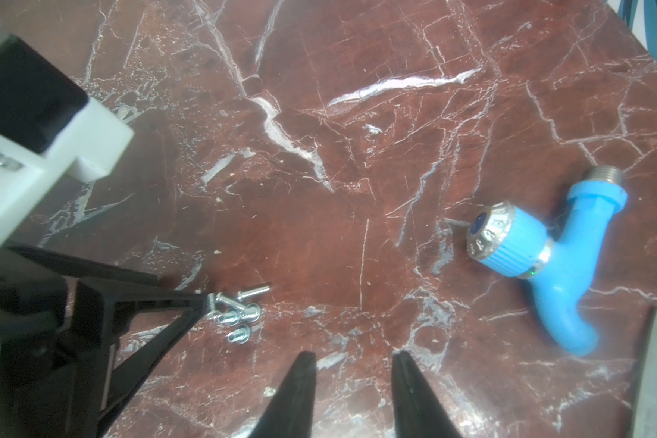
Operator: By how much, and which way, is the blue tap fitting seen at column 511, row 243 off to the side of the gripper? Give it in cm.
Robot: 8.8 cm right
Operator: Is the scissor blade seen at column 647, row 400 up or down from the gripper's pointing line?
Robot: down
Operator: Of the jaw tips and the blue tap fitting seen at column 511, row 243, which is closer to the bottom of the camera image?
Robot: the jaw tips
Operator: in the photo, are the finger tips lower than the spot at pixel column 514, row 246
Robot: yes
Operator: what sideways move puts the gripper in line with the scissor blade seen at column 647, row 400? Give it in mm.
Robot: 170 mm right
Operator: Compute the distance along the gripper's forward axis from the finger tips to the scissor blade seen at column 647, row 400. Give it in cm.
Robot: 2.6 cm
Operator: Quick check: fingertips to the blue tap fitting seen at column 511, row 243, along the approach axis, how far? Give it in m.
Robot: 0.059 m
